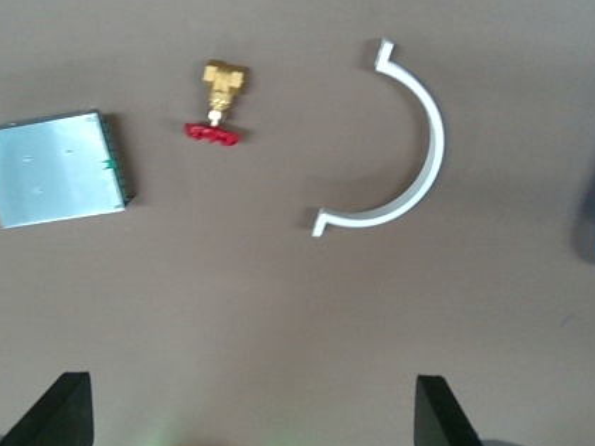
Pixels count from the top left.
How far is the white C-shaped clamp at <357, 220> laterally from where the fingertips are? Answer in meters. A rough figure will do.
right: 0.08
